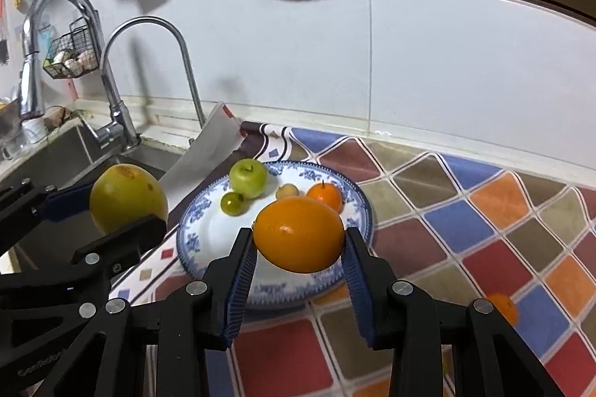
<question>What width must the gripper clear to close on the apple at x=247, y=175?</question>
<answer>4.7 cm wide.</answer>
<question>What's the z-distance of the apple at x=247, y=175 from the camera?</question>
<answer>About 32.8 cm.</answer>
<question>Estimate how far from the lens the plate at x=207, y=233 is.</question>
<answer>I'd say 30.1 cm.</answer>
